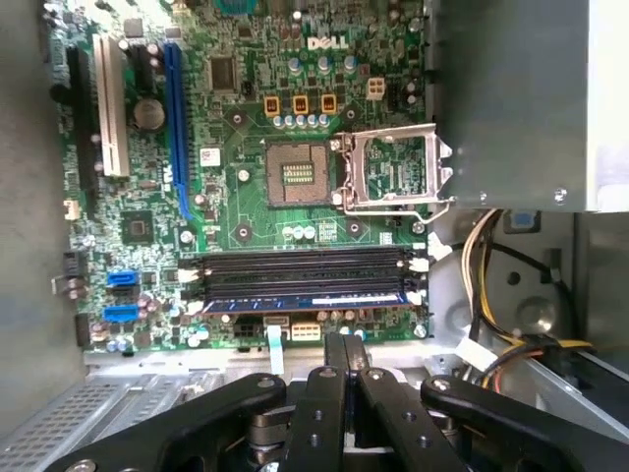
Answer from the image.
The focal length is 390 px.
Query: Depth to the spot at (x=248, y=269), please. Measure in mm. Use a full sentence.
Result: The spot at (x=248, y=269) is at a depth of 260 millimeters.
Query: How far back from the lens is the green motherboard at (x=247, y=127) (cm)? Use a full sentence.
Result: From where the picture was taken, the green motherboard at (x=247, y=127) is about 25.5 centimeters away.
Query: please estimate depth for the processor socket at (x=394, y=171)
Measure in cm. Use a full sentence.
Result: From the viewpoint of this photo, the processor socket at (x=394, y=171) is 25.9 centimeters away.
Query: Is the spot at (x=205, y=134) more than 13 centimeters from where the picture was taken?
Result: yes
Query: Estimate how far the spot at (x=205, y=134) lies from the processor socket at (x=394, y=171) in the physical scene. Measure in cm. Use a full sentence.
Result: The straight-line distance between the processor socket at (x=394, y=171) and the spot at (x=205, y=134) is 12.7 centimeters.
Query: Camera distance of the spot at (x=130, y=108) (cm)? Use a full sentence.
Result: The z-distance from the camera to the spot at (x=130, y=108) is 25.2 centimeters.
